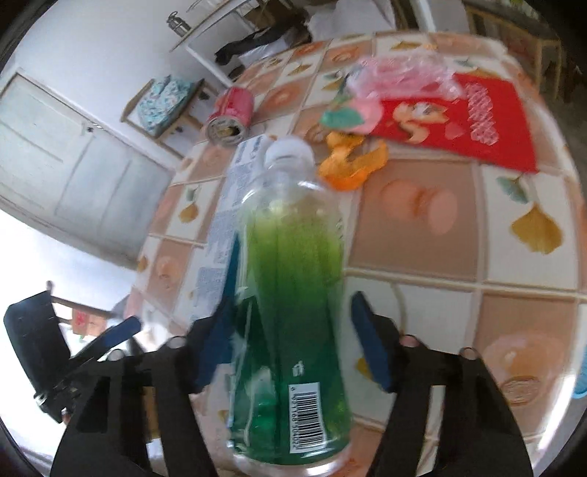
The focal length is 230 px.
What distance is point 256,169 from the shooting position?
0.176 meters

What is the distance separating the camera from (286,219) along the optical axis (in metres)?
0.115

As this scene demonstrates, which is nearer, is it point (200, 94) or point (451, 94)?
point (451, 94)

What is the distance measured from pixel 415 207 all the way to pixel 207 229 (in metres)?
0.226

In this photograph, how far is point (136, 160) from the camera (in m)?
1.348

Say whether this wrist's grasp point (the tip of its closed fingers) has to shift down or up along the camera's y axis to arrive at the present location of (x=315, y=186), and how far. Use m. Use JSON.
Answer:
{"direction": "up", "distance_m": 0.068}

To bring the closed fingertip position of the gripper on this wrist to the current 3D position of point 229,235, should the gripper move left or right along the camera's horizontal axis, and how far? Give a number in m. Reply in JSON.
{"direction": "left", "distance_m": 0.046}

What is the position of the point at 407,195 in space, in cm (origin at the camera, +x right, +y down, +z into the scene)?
(8.7, -3.6, 14.9)

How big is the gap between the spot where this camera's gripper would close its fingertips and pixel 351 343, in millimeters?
49

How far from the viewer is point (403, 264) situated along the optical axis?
0.135 m

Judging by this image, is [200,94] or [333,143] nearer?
[333,143]

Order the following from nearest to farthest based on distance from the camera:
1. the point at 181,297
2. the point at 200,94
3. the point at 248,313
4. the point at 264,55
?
the point at 248,313, the point at 181,297, the point at 264,55, the point at 200,94

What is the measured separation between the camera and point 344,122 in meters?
0.188

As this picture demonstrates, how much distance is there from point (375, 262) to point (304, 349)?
8.1 centimetres

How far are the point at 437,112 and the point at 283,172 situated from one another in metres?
0.166

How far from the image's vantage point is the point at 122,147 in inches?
48.39

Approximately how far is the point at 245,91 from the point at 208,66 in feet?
3.404

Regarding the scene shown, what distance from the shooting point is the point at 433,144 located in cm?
14.6

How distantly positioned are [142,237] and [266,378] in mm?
1849

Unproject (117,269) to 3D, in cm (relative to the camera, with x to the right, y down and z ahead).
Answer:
(-121.8, 18.3, 123.6)

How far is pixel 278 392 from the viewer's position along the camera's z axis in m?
0.083

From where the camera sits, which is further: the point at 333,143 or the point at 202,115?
the point at 202,115

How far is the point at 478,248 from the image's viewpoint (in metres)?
0.107

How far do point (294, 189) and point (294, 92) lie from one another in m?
0.262

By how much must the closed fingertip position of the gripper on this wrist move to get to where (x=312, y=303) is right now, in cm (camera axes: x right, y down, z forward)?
(0.9, -0.8, -2.6)

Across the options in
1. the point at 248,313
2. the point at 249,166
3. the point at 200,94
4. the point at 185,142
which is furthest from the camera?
the point at 185,142

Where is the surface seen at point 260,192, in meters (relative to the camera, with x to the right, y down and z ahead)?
(-0.017, -0.028, 0.123)
